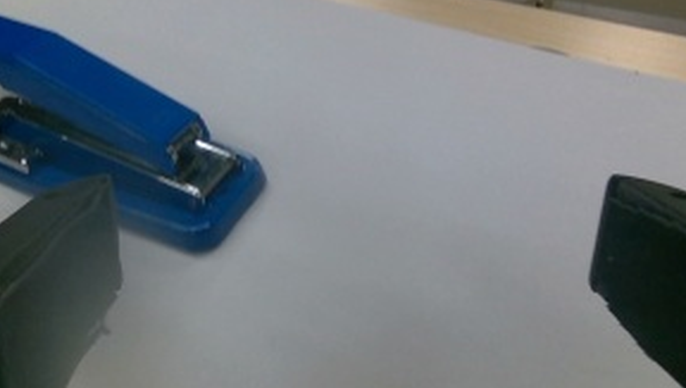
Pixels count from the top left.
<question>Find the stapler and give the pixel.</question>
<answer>(x=98, y=129)</answer>
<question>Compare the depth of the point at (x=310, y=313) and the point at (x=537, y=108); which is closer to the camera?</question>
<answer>the point at (x=310, y=313)</answer>
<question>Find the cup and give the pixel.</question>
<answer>no cup visible</answer>
